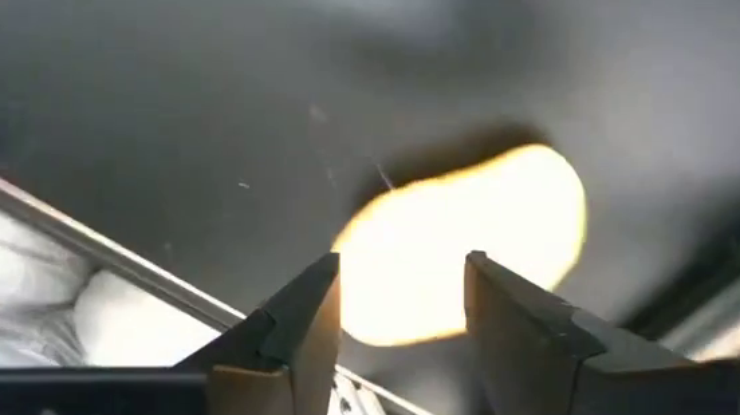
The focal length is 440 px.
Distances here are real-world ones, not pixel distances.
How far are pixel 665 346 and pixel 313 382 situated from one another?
20.7 cm

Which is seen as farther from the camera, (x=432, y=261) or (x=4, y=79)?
(x=4, y=79)

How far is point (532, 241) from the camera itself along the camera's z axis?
165 mm

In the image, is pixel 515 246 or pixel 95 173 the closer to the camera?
pixel 515 246

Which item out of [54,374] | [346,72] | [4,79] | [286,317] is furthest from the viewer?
[4,79]

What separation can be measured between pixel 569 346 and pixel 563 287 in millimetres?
175

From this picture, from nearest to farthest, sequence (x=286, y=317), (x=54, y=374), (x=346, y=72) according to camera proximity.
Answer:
(x=54, y=374) → (x=286, y=317) → (x=346, y=72)

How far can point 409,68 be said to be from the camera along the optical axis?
189mm

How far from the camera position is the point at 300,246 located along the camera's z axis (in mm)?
246

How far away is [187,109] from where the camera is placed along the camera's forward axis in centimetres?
22.1

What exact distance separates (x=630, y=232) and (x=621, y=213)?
0.037 ft

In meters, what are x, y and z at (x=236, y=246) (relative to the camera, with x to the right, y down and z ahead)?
(-0.078, 0.023, 0.256)

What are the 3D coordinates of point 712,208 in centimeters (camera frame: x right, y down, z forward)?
(14.9, 0.0, 18.7)

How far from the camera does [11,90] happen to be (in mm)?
236

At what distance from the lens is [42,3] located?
20.9cm

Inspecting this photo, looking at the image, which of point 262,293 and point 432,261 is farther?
point 262,293

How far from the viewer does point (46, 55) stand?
0.728 feet

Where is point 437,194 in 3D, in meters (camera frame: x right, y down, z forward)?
(0.028, -0.005, 0.179)

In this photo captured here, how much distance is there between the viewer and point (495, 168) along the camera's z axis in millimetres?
176

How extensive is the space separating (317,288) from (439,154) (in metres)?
0.13

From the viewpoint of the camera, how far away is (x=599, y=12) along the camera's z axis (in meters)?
0.16

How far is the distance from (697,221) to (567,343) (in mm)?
174

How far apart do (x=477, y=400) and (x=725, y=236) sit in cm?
16.3
